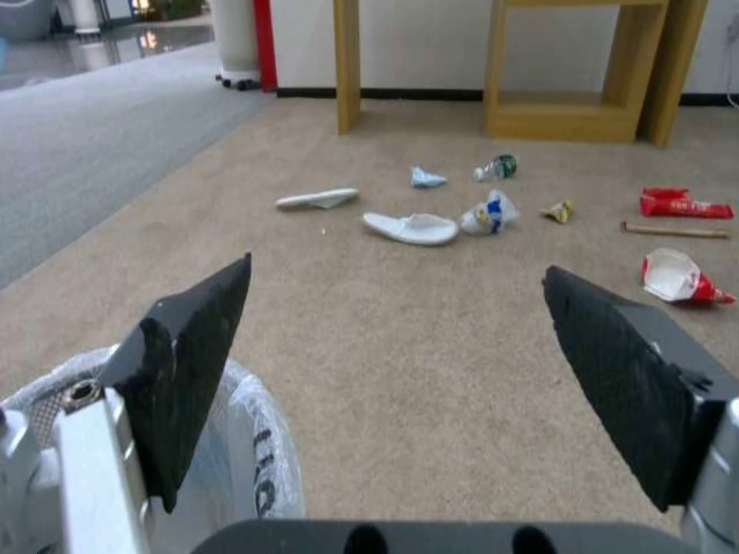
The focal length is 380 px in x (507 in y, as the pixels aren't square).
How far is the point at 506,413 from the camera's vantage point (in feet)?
1.96

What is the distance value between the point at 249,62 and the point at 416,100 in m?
1.17

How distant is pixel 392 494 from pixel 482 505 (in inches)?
4.74

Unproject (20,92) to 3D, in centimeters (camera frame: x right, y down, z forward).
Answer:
(-262.0, -104.5, 272.7)

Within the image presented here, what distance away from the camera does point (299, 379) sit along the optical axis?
26.03 inches

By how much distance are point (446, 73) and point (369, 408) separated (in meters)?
1.89

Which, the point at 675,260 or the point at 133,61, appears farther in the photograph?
the point at 133,61

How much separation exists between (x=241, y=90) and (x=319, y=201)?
1.77 metres

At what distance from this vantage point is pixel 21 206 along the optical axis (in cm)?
123.7

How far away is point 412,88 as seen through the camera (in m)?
2.19

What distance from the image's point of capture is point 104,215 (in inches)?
46.32

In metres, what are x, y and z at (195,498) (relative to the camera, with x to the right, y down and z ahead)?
(-0.161, 0.151, 0.338)

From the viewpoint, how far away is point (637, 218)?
3.481 ft

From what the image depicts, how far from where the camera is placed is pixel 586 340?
0.10 meters

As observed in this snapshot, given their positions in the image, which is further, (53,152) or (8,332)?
(53,152)

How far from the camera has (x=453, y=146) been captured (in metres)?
1.56

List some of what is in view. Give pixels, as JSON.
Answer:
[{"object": "bag", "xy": [245, 453]}]
